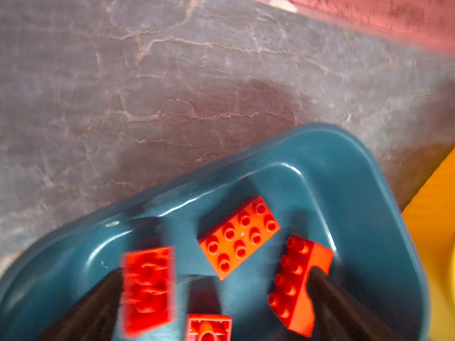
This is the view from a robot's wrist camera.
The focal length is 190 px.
- shift to point the fingers at the teal tub at (357,177): Right: 4 inches; up: 1 inch.
- the teal tub at (357,177) camera distance: 6 inches.
